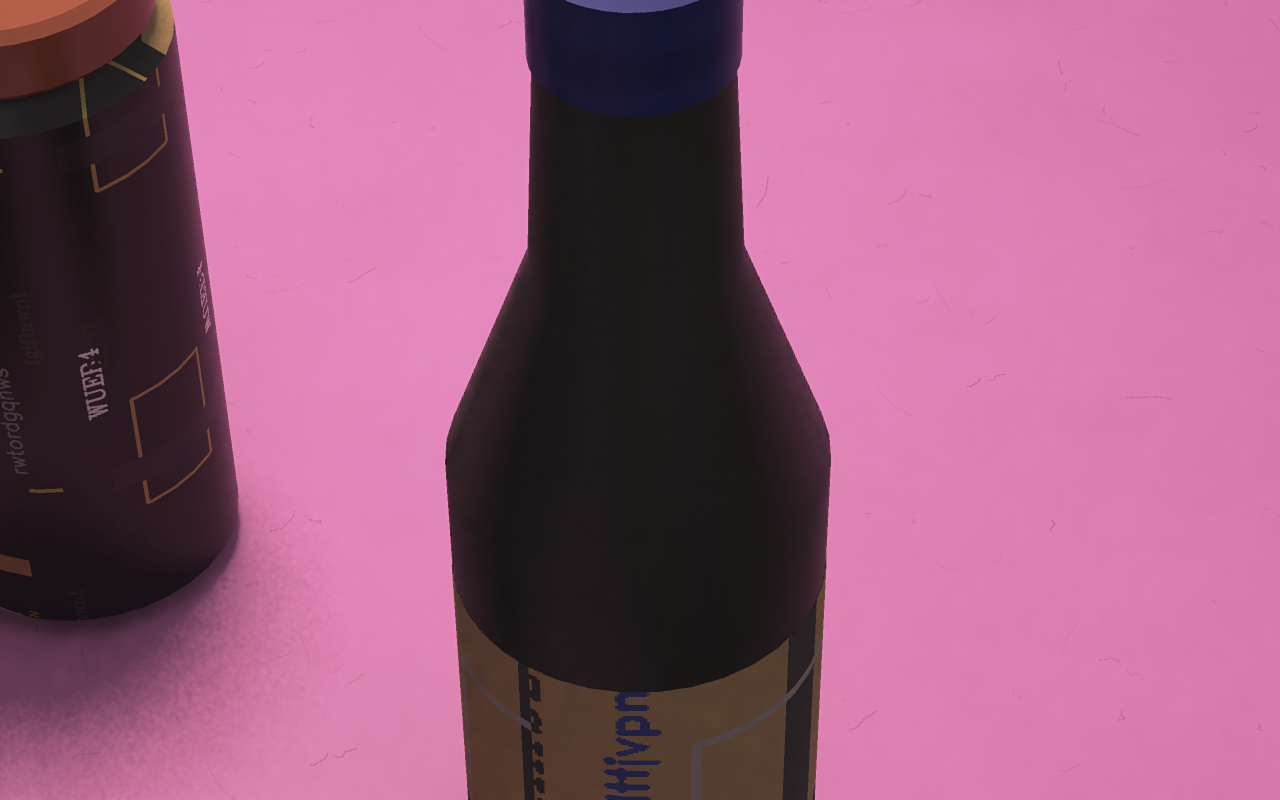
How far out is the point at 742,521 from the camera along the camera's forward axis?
448 mm

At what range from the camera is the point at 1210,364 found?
0.689 m

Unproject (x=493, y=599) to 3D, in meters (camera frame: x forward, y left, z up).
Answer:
(0.464, 0.022, -0.031)

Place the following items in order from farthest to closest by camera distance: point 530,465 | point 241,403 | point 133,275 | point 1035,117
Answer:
1. point 1035,117
2. point 241,403
3. point 133,275
4. point 530,465

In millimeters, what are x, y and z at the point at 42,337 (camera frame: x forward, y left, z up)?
(572, 113, 12)

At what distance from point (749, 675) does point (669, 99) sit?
10.5 cm

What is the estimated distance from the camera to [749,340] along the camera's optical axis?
442mm

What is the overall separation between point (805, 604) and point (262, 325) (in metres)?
0.260

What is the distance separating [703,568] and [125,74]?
168mm

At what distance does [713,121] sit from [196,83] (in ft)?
1.244

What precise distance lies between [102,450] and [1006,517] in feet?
0.639

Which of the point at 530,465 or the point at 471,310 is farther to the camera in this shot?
the point at 471,310

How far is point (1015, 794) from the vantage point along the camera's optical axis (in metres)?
0.596

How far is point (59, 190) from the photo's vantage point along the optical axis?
55.1 cm

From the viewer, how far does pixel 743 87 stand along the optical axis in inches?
30.22

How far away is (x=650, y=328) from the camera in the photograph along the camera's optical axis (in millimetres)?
432

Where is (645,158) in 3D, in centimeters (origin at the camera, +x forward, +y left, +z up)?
(41.2, -0.1, 3.3)

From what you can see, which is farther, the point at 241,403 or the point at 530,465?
the point at 241,403

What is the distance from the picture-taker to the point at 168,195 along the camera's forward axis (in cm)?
57.3

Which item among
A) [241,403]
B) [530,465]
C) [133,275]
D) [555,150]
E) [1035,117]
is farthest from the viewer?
[1035,117]

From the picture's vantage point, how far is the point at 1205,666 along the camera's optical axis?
0.621 metres

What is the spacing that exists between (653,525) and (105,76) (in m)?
0.163
